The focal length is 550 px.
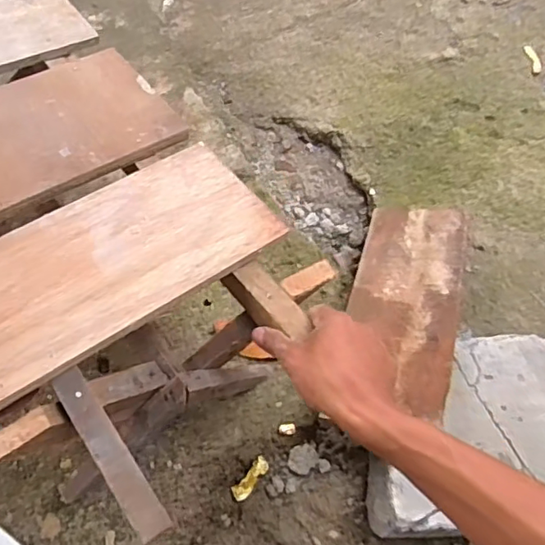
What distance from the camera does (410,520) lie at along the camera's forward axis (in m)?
0.571

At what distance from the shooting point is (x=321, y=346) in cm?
46.3

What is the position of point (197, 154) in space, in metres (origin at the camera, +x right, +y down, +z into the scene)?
(-0.083, -0.129, 0.590)

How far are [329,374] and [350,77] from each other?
67.5cm

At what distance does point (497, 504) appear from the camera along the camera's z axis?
369mm

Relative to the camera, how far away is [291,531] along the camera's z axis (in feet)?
2.059

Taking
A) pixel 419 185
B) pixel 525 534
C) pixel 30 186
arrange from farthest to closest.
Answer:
1. pixel 419 185
2. pixel 30 186
3. pixel 525 534

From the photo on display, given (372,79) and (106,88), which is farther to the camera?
(372,79)

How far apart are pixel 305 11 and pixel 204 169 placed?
61.1cm

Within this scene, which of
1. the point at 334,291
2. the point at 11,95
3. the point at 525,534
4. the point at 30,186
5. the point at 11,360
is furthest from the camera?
the point at 334,291

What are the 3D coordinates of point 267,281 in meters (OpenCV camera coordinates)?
(-0.008, 0.008, 0.538)

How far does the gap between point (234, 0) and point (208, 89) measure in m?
0.236

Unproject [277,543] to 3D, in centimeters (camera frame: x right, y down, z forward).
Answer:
(0.1, 28.8, 61.9)

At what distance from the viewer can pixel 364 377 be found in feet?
1.456

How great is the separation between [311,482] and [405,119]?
58.8 centimetres

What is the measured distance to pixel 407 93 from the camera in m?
0.968

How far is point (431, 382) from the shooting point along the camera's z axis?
2.016 ft

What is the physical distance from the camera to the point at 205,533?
62.2 cm

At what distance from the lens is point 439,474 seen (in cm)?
39.0

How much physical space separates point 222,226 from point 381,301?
0.258 meters

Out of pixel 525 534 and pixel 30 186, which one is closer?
pixel 525 534

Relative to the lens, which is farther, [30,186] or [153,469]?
[153,469]

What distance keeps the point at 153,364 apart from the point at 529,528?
0.331 metres
